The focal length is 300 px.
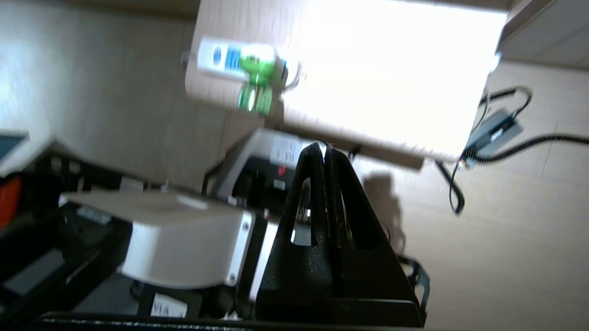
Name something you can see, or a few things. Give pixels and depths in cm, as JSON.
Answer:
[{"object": "power strip", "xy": [221, 58], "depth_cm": 48.7}]

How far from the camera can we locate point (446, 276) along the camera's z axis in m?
1.14

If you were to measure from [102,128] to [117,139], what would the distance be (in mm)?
109

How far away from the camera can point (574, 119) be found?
1022 millimetres

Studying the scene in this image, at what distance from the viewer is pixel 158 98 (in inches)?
56.90

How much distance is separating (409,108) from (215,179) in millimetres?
721

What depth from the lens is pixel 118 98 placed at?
59.29 inches

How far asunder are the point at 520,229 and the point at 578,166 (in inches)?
11.40

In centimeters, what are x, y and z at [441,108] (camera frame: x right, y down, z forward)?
(21.9, -8.5, 43.4)

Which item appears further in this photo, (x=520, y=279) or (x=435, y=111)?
(x=520, y=279)

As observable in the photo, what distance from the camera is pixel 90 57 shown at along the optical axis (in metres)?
1.53

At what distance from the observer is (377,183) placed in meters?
1.19

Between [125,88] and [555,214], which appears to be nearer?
[555,214]

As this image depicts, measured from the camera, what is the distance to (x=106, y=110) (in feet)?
5.03

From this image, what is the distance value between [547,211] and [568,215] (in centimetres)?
6.0

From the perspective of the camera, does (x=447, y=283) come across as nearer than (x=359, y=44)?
No

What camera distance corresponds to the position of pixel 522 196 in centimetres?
106.2

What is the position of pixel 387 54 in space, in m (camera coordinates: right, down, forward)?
(0.143, -0.171, 0.451)
